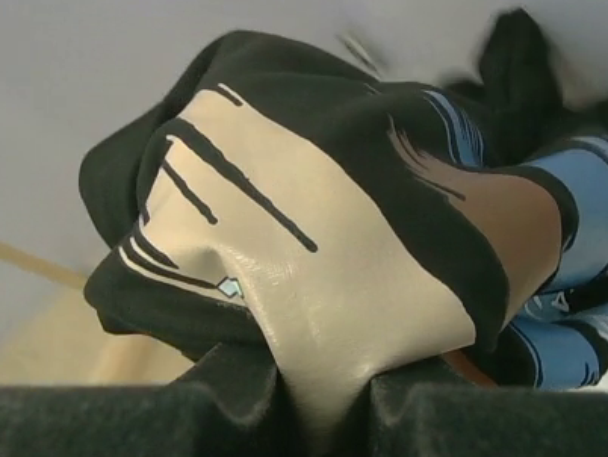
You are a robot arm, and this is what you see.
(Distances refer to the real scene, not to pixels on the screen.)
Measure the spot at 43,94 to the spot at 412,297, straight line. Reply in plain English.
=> Looks like 57.2 cm.
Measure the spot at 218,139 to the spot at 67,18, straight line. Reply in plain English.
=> Looks like 50.9 cm.
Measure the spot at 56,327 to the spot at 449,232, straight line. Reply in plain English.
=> Looks like 71.6 cm.
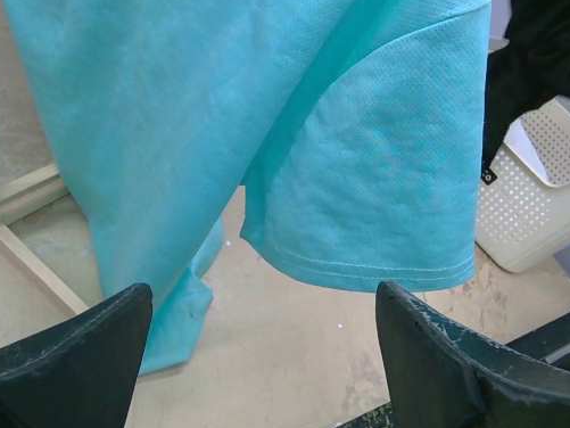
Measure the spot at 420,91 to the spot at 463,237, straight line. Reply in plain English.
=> Looks like 8.0 cm.
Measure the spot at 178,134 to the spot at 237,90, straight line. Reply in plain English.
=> Looks like 6.2 cm.
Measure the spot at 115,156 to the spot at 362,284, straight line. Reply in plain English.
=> Looks like 23.5 cm.
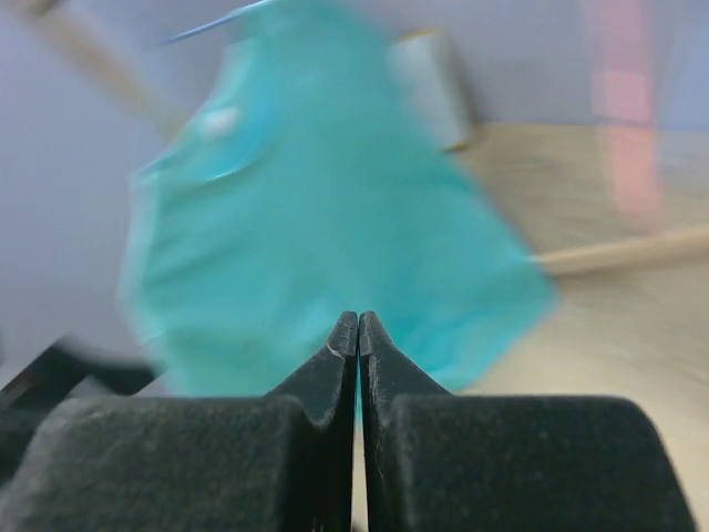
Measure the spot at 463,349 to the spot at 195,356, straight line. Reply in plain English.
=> Looks like 37.3 cm.
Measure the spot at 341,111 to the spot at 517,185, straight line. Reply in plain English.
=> Looks like 37.4 cm.
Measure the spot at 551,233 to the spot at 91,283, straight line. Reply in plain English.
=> Looks like 73.7 cm.
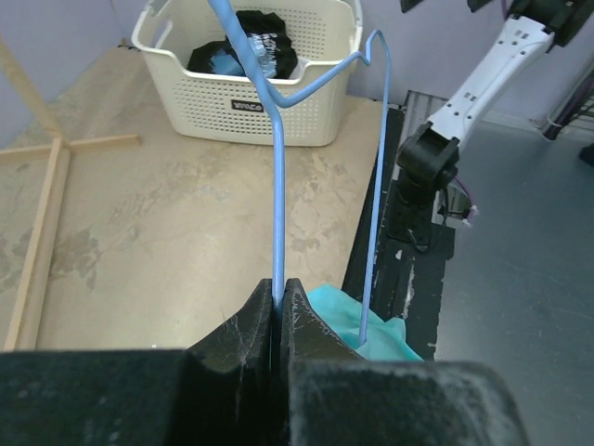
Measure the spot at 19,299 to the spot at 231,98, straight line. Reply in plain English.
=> Looks like 43.4 cm.
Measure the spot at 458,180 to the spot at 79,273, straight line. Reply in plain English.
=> Looks like 67.1 cm.
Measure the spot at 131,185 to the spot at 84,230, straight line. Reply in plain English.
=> Looks like 11.2 cm.
